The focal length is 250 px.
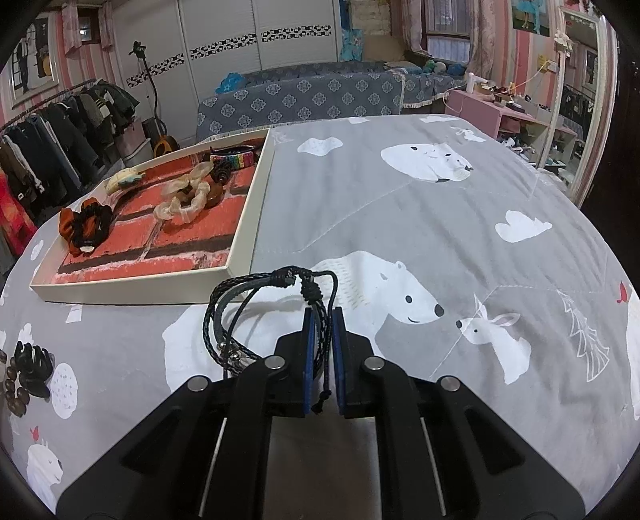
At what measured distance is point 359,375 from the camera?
7.3 centimetres

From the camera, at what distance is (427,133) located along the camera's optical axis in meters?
0.313

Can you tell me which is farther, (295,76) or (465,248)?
(295,76)

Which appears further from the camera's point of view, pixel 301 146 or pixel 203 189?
pixel 301 146

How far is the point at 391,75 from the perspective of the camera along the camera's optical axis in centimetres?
122.2

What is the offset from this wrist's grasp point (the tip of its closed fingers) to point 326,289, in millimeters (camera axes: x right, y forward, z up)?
(3, 19, 15)

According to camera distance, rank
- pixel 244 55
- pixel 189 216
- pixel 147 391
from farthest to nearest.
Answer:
pixel 244 55 → pixel 189 216 → pixel 147 391

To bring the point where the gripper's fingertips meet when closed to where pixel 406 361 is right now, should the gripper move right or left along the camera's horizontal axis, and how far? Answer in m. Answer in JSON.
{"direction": "right", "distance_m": 0.045}

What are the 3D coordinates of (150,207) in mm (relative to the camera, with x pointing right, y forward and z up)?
(-215, 257, 60)

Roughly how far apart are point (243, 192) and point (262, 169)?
0.115ft

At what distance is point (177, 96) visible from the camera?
239.0 centimetres

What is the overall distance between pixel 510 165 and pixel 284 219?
0.298 meters

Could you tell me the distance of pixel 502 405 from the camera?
0.085 m

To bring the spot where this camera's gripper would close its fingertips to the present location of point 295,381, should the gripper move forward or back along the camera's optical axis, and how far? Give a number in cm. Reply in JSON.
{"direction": "back", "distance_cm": 5.9}

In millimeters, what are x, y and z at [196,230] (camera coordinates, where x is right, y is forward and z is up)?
(-116, 212, 23)

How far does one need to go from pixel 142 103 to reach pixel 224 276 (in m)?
3.676

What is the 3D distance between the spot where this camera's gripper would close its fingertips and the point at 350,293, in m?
0.028

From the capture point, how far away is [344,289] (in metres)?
0.148

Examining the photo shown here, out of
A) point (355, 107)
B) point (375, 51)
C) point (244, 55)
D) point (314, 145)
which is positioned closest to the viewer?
point (314, 145)

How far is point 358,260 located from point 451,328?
0.245 ft

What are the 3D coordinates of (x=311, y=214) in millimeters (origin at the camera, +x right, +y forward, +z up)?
(-7, 204, 33)

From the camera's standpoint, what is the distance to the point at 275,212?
0.212 metres

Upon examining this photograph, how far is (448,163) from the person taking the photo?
0.810ft

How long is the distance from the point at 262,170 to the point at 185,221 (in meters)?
0.089

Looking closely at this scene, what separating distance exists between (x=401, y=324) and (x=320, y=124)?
353 mm

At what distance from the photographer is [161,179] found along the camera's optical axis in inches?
12.36
